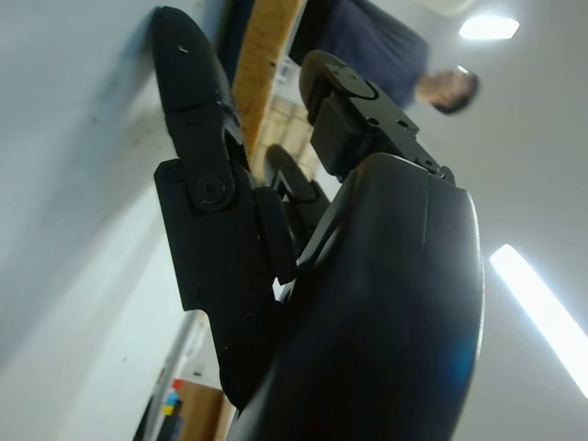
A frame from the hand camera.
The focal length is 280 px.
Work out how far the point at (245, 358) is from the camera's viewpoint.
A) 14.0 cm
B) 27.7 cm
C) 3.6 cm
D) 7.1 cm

D)

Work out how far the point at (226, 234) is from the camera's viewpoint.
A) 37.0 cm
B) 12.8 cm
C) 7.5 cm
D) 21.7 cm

C)

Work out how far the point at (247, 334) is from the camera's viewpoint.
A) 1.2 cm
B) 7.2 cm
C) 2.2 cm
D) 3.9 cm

B)

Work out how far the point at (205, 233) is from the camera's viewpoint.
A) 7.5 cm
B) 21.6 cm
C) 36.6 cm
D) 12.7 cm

A)

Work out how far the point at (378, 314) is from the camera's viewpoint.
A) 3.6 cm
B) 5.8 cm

B)

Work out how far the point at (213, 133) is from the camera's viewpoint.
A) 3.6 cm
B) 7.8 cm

B)

